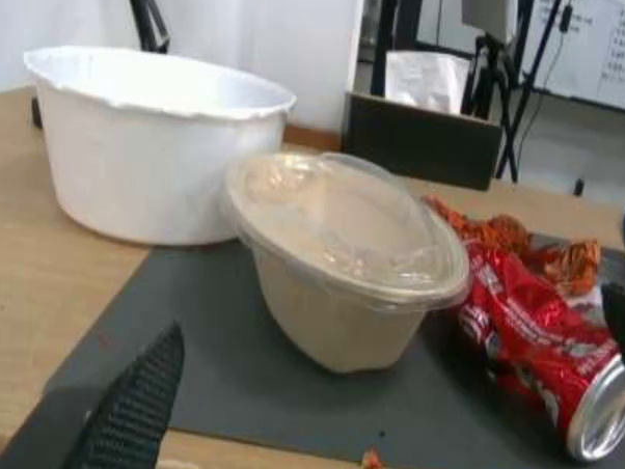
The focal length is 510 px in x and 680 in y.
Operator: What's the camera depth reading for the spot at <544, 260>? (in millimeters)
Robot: 488 millimeters
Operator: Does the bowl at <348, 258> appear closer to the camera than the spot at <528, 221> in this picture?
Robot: Yes
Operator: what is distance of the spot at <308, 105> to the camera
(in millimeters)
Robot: 805 millimeters
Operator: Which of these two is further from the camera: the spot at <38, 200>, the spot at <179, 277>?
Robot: The spot at <38, 200>
